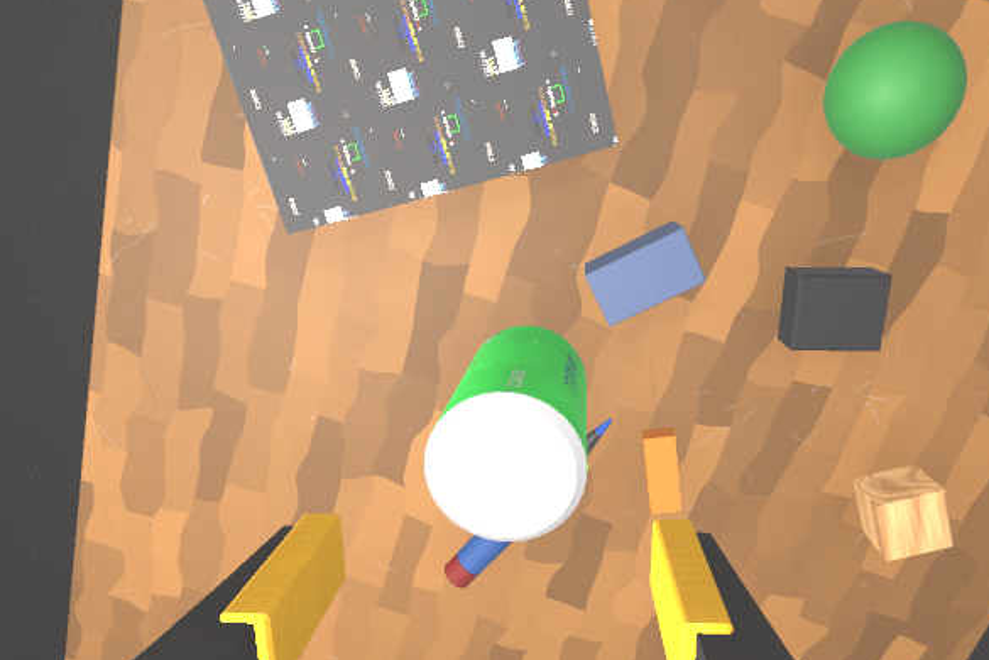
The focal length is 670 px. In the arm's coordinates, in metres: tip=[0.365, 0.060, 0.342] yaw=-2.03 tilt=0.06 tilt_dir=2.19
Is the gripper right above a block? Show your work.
Block: at (644, 273)
Where the gripper would land: (558, 275)
Offset right in the image ~ 0.042 m
Offset up in the image ~ 0.007 m
Image right, in the arm's axes = (cos(yaw), sin(yaw)) = (cos(-2.03), sin(-2.03)) = (-0.443, -0.896)
Image up, in the arm's axes = (-sin(yaw), cos(yaw)) = (0.896, -0.443)
Move = offset right * image right + offset up * image up = 0.042 * (-0.443, -0.896) + 0.007 * (0.896, -0.443) = (-0.012, -0.041) m
Target = tip + move = (0.365, 0.060) + (-0.012, -0.041) = (0.353, 0.019) m
Length of the move = sqrt((-0.012)**2 + (-0.041)**2) = 0.043 m
Lined up (within 0.02 m)? 0.043 >= 0.02, so no
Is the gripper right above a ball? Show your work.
Ball: at (895, 90)
Where the gripper would land: (558, 275)
Offset right in the image ~ 0.139 m
Offset up in the image ~ 0.086 m
Image right, in the arm's axes = (cos(yaw), sin(yaw)) = (cos(-2.03), sin(-2.03)) = (-0.443, -0.896)
Image up, in the arm's axes = (-sin(yaw), cos(yaw)) = (0.896, -0.443)
Move = offset right * image right + offset up * image up = 0.139 * (-0.443, -0.896) + 0.086 * (0.896, -0.443) = (0.015, -0.163) m
Target = tip + move = (0.365, 0.060) + (0.015, -0.163) = (0.380, -0.103) m
Length of the move = sqrt(0.015**2 + (-0.163)**2) = 0.164 m
Lined up (within 0.02 m)? 0.164 >= 0.02, so no
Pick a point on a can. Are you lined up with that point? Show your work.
Can: at (513, 439)
Where the gripper would land: (558, 275)
Offset right in the image ~ -0.013 m
Offset up in the image ~ -0.046 m
Image right, in the arm's axes = (cos(yaw), sin(yaw)) = (cos(-2.03), sin(-2.03)) = (-0.443, -0.896)
Image up, in the arm's axes = (-sin(yaw), cos(yaw)) = (0.896, -0.443)
Move = offset right * image right + offset up * image up = -0.013 * (-0.443, -0.896) + (-0.046) * (0.896, -0.443) = (-0.035, 0.032) m
Target = tip + move = (0.365, 0.060) + (-0.035, 0.032) = (0.330, 0.092) m
Length of the move = sqrt((-0.035)**2 + 0.032**2) = 0.047 m
Lined up (within 0.02 m)? 0.047 >= 0.02, so no
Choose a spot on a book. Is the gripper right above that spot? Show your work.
Book: at (408, 83)
Where the gripper would land: (558, 275)
Offset right in the image ~ -0.071 m
Offset up in the image ~ 0.092 m
Image right, in the arm's axes = (cos(yaw), sin(yaw)) = (cos(-2.03), sin(-2.03)) = (-0.443, -0.896)
Image up, in the arm's axes = (-sin(yaw), cos(yaw)) = (0.896, -0.443)
Move = offset right * image right + offset up * image up = -0.071 * (-0.443, -0.896) + 0.092 * (0.896, -0.443) = (0.114, 0.023) m
Target = tip + move = (0.365, 0.060) + (0.114, 0.023) = (0.479, 0.083) m
Length of the move = sqrt(0.114**2 + 0.023**2) = 0.116 m
Lined up (within 0.02 m)? 0.116 >= 0.02, so no
